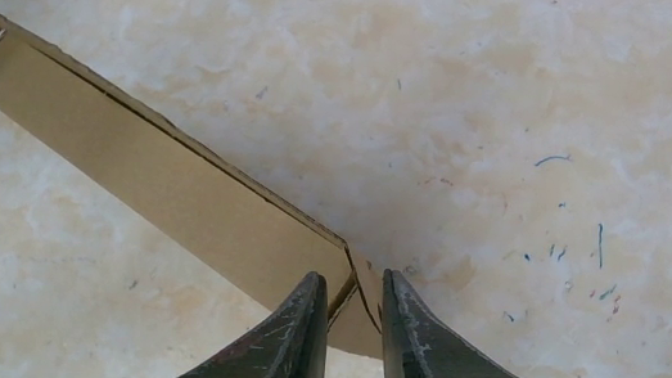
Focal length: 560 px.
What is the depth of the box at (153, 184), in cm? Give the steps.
True span ≈ 3.2 cm
Opposite edges: (136, 211), (186, 137)
Span in the image = √((186 − 136)² + (211 − 137)²) = 89 px
Depth = focal length × true span / span in the image = 560 × 3.2 / 89 = 20.1 cm
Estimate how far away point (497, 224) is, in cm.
31.0
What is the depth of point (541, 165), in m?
0.32
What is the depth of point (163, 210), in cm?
19.7
